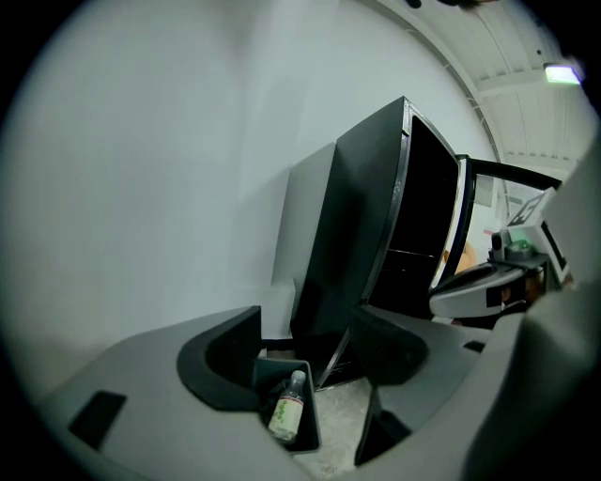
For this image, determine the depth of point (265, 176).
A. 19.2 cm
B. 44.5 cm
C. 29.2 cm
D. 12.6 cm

B

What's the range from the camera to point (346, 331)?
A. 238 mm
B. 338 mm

B

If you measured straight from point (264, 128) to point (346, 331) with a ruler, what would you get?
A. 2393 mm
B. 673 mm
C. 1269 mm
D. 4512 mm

B

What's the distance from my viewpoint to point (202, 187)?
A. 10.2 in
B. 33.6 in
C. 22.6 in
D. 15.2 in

D

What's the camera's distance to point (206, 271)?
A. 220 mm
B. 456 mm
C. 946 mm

B

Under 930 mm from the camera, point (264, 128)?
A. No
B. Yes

B

